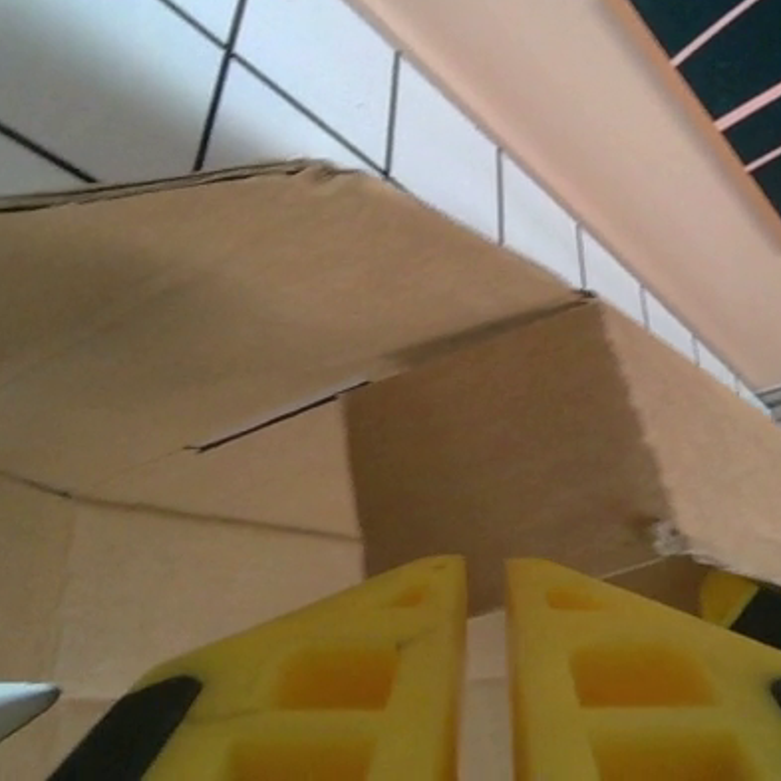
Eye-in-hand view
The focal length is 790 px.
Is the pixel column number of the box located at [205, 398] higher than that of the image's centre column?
no
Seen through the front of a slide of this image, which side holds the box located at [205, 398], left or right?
left
